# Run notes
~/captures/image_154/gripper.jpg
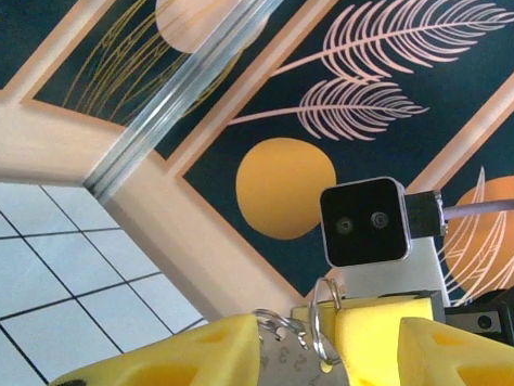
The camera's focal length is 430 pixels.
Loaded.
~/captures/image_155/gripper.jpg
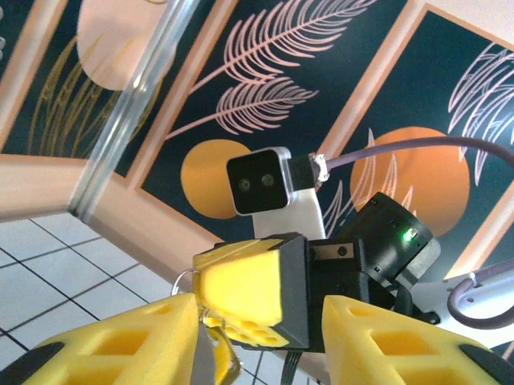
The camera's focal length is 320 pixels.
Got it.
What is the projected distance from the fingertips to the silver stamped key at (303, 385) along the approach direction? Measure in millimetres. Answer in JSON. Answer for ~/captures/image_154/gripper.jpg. {"result_mm": 8}
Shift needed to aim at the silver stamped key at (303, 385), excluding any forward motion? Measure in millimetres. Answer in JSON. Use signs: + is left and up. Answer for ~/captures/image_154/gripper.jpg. {"left_mm": 6, "up_mm": -26}
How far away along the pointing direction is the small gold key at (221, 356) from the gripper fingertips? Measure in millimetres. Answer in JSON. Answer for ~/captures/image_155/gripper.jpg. {"result_mm": 20}
